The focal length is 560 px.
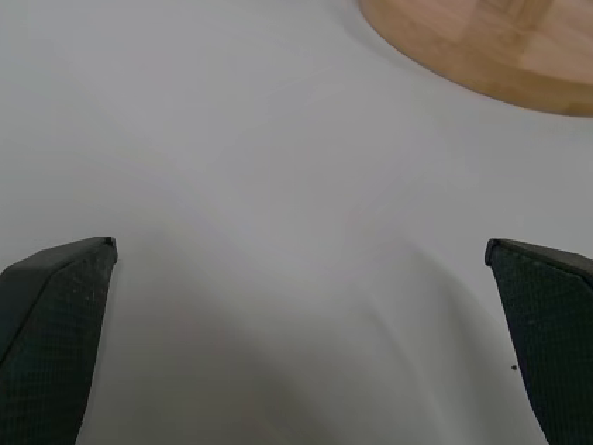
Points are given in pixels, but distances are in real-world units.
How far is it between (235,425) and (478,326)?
0.058 metres

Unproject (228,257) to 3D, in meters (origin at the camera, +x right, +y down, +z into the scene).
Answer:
(-0.015, 0.008, 0.123)

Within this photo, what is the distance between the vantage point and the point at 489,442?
107mm

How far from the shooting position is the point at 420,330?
12.2 centimetres

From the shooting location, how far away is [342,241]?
5.29 inches

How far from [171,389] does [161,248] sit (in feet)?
0.107

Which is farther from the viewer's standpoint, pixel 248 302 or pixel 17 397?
pixel 248 302

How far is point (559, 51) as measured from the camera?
0.214 meters

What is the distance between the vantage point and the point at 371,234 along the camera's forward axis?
13.7 cm

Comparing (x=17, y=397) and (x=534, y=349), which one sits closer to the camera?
(x=17, y=397)

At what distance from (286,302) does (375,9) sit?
146 millimetres

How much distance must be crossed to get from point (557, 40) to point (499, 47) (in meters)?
0.031

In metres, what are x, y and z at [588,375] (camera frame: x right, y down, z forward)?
(0.038, 0.020, 0.075)

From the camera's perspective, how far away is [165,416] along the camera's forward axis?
0.096m

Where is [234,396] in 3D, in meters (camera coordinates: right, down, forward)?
(-0.012, 0.032, 0.103)

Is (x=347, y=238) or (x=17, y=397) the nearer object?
(x=17, y=397)

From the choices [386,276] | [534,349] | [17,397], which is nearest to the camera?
[17,397]

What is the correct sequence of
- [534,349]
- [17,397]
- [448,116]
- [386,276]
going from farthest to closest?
1. [448,116]
2. [386,276]
3. [534,349]
4. [17,397]

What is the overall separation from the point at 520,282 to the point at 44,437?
75 mm

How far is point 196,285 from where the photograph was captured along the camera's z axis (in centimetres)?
11.6

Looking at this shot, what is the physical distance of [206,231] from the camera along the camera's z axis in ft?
0.415

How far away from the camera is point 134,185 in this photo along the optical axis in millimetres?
131

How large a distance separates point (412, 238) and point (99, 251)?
0.254 feet
